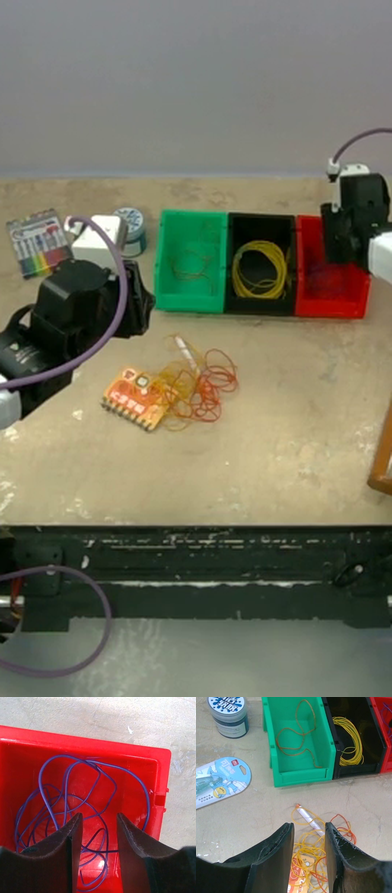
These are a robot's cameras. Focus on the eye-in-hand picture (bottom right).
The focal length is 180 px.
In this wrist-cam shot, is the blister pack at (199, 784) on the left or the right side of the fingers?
Left.

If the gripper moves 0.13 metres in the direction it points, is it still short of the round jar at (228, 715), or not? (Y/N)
Y.

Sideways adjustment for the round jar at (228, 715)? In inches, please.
Left 5.9 inches.

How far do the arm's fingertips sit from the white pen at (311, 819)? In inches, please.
Roughly 8.3 inches.

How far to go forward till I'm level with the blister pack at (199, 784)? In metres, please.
Roughly 0.142 metres.

